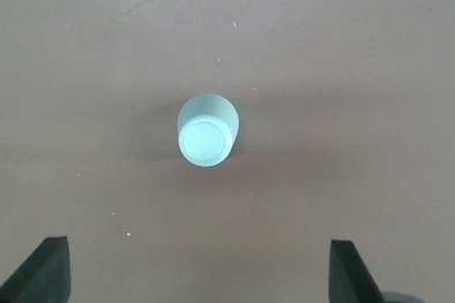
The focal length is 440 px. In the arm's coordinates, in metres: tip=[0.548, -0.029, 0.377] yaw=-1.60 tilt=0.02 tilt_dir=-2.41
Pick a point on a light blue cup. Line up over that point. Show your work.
Light blue cup: at (209, 117)
Spot straight below the gripper: (218, 103)
Gap right in the picture ~ -0.009 m
Gap up in the picture ~ -0.006 m
Picture right, in the arm's axes = (cos(yaw), sin(yaw)) = (cos(-1.60), sin(-1.60)) = (-0.029, -1.000)
Picture up, in the arm's axes = (-sin(yaw), cos(yaw)) = (1.000, -0.029)
Move = gap right * picture right + gap up * picture up = -0.009 * (-0.029, -1.000) + (-0.006) * (1.000, -0.029) = (-0.006, 0.009) m
New position = tip + move = (0.548, -0.029) + (-0.006, 0.009) = (0.542, -0.020) m
Length of the move = sqrt((-0.006)**2 + 0.009**2) = 0.011 m
Lined up already (within 0.02 m)? 0.011 < 0.02, so yes
